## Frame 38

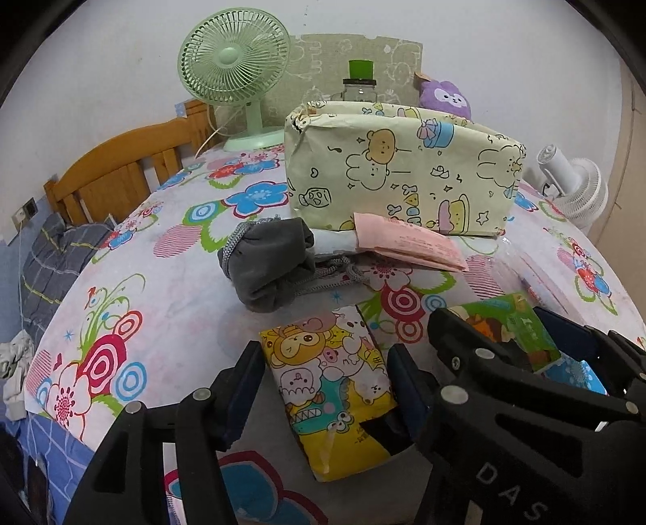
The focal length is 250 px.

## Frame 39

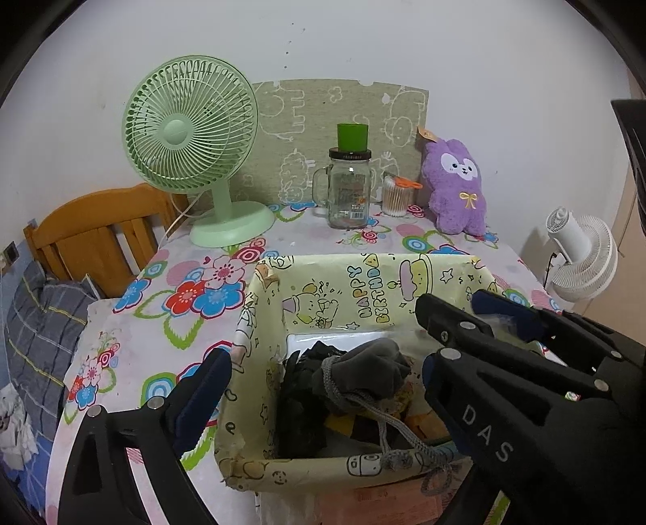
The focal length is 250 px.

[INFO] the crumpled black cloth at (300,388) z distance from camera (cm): 16
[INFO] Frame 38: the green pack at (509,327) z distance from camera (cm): 10
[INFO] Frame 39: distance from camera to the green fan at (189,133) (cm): 24
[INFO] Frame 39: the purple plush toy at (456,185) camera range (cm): 41
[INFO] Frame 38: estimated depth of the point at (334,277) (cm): 17
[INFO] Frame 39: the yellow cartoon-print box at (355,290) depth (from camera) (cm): 21
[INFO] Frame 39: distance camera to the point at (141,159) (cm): 26
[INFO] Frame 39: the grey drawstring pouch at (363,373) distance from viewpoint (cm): 12
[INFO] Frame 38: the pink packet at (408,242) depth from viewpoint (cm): 16
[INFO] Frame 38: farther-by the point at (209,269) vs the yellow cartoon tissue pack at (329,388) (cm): 9
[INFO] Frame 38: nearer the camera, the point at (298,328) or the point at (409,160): point at (298,328)
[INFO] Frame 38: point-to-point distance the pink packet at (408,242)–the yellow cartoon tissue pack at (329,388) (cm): 11
